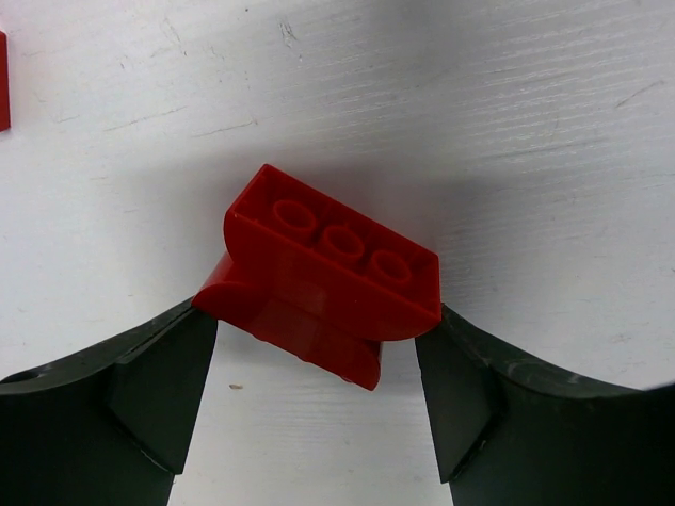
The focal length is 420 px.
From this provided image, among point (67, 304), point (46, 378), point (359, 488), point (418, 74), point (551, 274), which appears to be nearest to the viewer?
point (46, 378)

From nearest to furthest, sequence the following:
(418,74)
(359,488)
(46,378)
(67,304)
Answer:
(46,378) < (418,74) < (67,304) < (359,488)

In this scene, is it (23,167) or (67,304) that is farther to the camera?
(67,304)

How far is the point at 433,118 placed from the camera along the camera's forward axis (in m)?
0.12

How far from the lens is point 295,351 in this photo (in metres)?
0.13

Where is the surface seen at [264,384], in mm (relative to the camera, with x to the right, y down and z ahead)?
(-33, 60, 192)

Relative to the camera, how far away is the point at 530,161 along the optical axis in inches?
4.62

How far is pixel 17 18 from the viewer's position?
0.12 meters

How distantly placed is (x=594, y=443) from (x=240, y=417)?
0.19 meters

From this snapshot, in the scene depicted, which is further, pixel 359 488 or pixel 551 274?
pixel 359 488

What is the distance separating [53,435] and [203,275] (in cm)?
10.1

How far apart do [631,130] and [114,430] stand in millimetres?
140

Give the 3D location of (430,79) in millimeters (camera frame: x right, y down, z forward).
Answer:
(24, -45, 110)

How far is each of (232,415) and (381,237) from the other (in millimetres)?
139

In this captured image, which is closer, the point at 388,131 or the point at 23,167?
the point at 388,131

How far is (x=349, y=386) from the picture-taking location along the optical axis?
18.2cm

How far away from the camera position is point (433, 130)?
0.12 metres

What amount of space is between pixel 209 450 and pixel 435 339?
17.6 centimetres

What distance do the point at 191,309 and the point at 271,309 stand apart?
24 millimetres

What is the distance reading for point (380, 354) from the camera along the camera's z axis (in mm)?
133

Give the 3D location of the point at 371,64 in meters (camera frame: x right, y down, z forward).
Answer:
(0.009, -0.050, 0.110)

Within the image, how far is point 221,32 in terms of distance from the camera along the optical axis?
11.1 centimetres

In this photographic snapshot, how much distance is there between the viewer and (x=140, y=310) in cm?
17.8
